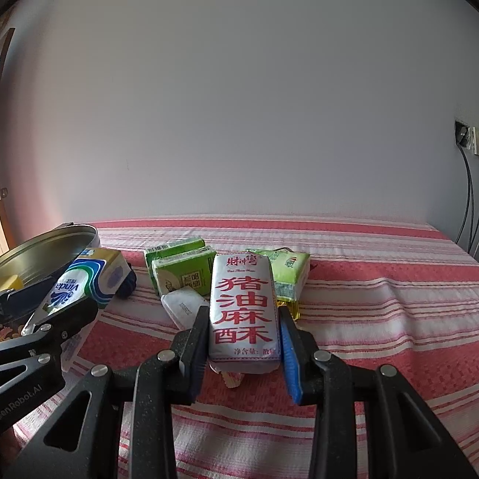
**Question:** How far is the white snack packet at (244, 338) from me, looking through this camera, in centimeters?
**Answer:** It's roughly 10.3 cm from the lens.

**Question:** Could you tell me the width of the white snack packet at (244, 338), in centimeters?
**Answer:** Something like 3.5 cm.

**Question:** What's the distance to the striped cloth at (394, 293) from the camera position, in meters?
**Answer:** I'd say 0.227 m.

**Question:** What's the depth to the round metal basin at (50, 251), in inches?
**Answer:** That's 12.6 in.

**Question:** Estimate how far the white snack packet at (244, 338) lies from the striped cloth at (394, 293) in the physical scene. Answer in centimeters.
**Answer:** I get 22.0 cm.

